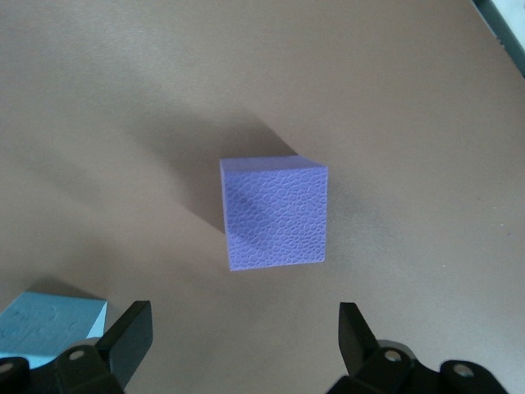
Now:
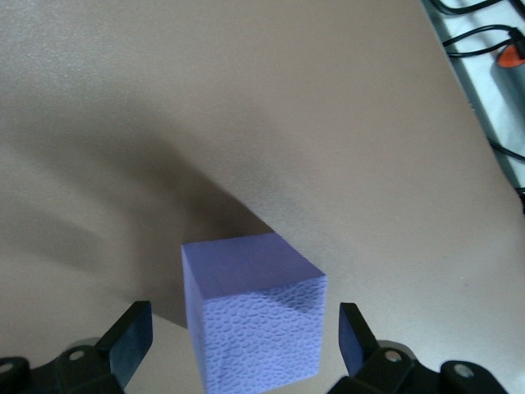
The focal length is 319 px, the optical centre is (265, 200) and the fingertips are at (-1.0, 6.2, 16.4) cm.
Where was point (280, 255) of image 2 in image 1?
[295, 160]
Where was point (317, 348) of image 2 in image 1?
[322, 235]
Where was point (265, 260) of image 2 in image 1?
[281, 163]
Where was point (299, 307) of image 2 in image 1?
[304, 192]
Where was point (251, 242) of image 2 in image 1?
[276, 157]
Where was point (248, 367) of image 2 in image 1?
[261, 239]
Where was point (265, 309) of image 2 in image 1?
[274, 189]
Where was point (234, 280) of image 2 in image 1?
[251, 167]
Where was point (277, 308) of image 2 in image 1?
[285, 190]
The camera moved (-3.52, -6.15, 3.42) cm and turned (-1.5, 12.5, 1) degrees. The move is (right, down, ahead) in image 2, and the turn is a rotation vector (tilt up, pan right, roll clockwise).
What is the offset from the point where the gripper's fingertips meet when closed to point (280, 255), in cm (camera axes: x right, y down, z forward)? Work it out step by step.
Match in image 1: (295, 160)
Lens distortion: small
With the camera's turn undone = (295, 160) rotated by (1.5, -12.5, -1) degrees = (224, 151)
Disparity in y = 151 − 255 = -104 px
Pixels from centre = 151 − 200 = -49 px
Depth = (focal length × move down − pixels from centre × move ahead) ÷ disparity = (319 × (-6.15) − (-49) × 3.42) ÷ (-104) = (-1961.85 − (-167.58)) ÷ (-104) = -1794.27 ÷ (-104) = 17.3 cm
Right of the camera = (x − centre x) × depth ÷ focal length = (280 − 265) × 17.3 ÷ 319 = 0.8 cm
Down from the camera = (y − centre y) × depth ÷ focal length = (255 − 200) × 17.3 ÷ 319 = 3.0 cm
From the fingertips = (right, down, depth) − fingertips = (0.8, 3.0, 17.3) − (-1.0, 6.2, 16.4) = (1.8, -3.2, 0.9) cm
Between the fingers? no
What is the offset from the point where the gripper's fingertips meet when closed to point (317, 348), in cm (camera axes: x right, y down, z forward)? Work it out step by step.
Match in image 1: (322, 235)
Lens distortion: small
With the camera's turn undone = (322, 235) rotated by (1.5, -12.5, -1) degrees = (252, 226)
Disparity in y = 226 − 348 = -122 px
Pixels from centre = 226 − 200 = 26 px
Depth = (focal length × move down − pixels from centre × move ahead) ÷ disparity = (319 × (-6.15) − 26 × 3.42) ÷ (-122) = (-1961.85 − 88.92) ÷ (-122) = -2050.77 ÷ (-122) = 16.8 cm
Right of the camera = (x − centre x) × depth ÷ focal length = (317 − 265) × 16.8 ÷ 319 = 2.7 cm
Down from the camera = (y − centre y) × depth ÷ focal length = (348 − 200) × 16.8 ÷ 319 = 7.8 cm
From the fingertips = (right, down, depth) − fingertips = (2.7, 7.8, 16.8) − (-1.0, 6.2, 16.4) = (3.7, 1.6, 0.4) cm
Between the fingers? maybe
